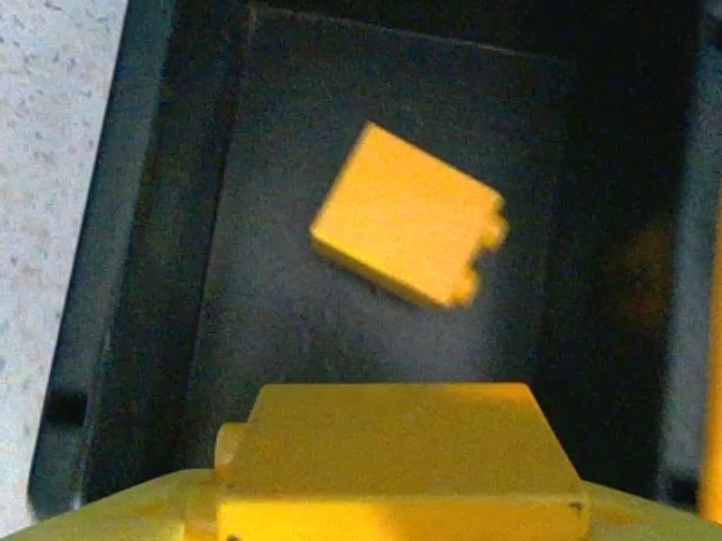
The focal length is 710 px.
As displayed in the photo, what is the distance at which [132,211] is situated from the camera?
12.7cm

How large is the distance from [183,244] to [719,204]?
0.379 feet

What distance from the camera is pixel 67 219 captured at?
0.203m

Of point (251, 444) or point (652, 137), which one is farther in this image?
point (652, 137)

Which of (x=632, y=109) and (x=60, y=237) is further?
(x=60, y=237)

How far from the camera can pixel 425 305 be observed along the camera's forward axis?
0.193m

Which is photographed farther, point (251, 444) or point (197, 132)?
point (197, 132)

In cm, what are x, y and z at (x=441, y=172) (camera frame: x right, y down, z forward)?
(2.0, -2.5, 17.5)

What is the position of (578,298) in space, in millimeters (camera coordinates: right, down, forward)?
(56, 7, 180)

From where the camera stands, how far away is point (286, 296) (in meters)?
0.202

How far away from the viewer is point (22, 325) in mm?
200

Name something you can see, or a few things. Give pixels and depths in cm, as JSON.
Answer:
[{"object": "yellow brick", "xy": [403, 458], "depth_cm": 7.6}]

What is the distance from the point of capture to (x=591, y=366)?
6.51 inches

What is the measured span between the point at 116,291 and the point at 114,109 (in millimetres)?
33

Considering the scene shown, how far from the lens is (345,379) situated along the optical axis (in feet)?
0.659

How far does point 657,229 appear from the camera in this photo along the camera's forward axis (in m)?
0.143

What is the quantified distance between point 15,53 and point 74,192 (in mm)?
46

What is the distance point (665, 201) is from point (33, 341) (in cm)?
16.9
